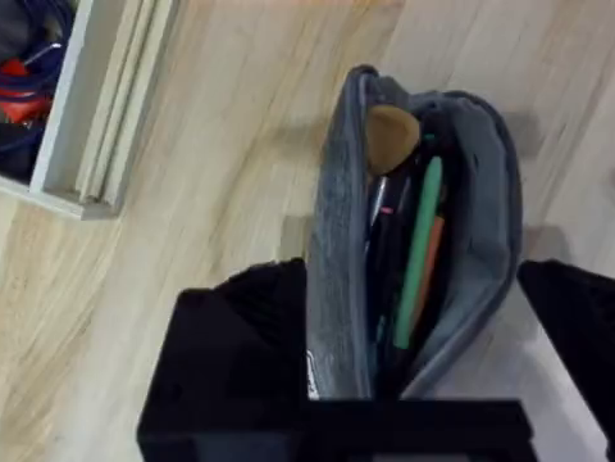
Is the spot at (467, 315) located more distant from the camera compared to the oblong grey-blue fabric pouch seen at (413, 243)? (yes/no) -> no
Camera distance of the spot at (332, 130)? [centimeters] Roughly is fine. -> Maybe 25 cm.
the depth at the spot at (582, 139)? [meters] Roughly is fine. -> Looks like 0.29 m.
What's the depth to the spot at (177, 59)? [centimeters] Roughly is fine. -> Depth: 34 cm.
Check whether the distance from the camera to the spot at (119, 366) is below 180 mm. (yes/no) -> no
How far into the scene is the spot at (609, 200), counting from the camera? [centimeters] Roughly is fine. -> About 29 cm from the camera.
